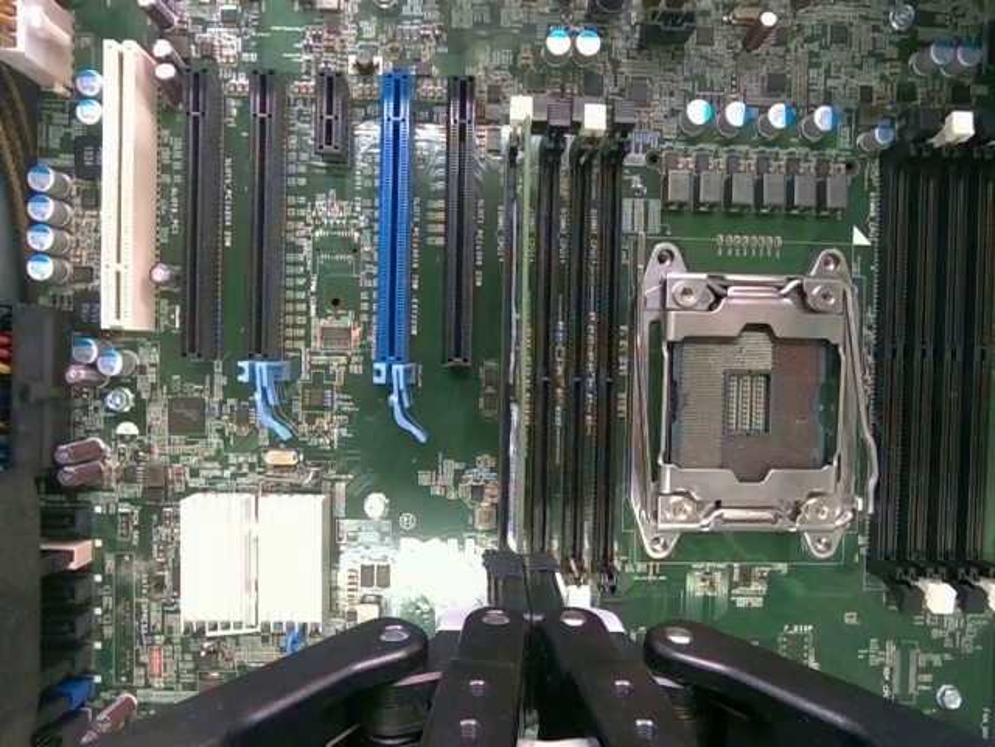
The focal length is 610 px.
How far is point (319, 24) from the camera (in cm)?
19.7
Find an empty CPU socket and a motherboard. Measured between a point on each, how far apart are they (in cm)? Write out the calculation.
Empty CPU socket: pixel (757, 402), depth ≈ 20.1 cm
Motherboard: pixel (358, 467), depth ≈ 20.0 cm
Difference in the image plane ≈ 13.3 cm
Depth difference = 20.1 - 20.0 = 0.1 cm
Total distance = √(difference in the image plane² + depth difference²) = √(13.3² + 0.1²) = 13.3 cm
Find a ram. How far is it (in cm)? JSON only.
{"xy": [521, 343], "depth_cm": 19.7}
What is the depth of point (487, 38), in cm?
19.9
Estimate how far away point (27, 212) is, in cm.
19.1
